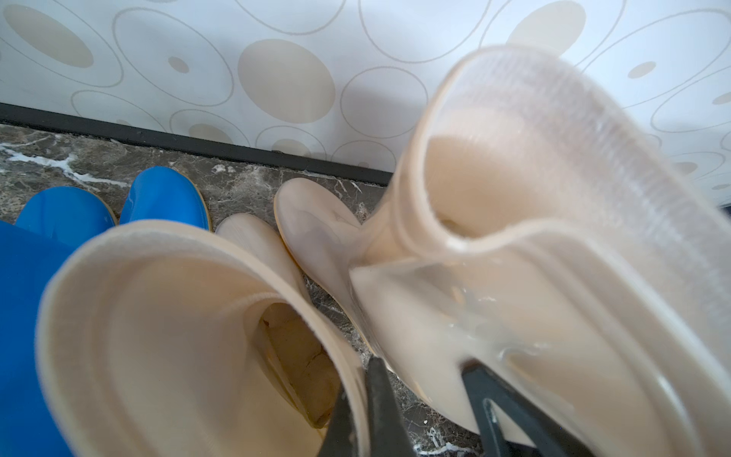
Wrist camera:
Q: What's the range from the camera to the spot at pixel column 656, row 95?
A: 26.7 cm
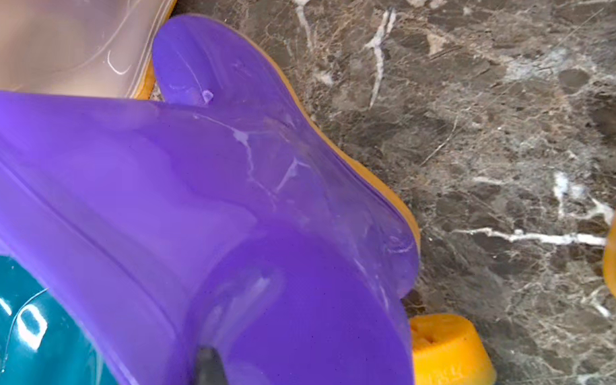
Q: What's the range from the camera to the spot at pixel column 437, row 307?
A: 36.3 cm
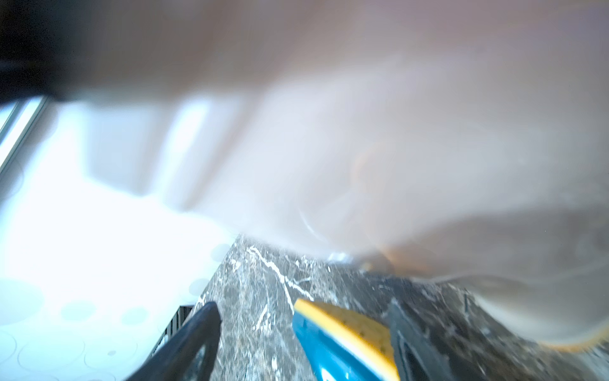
Q: What's the range from the camera to the spot at pixel column 342, row 290?
A: 28.8 cm
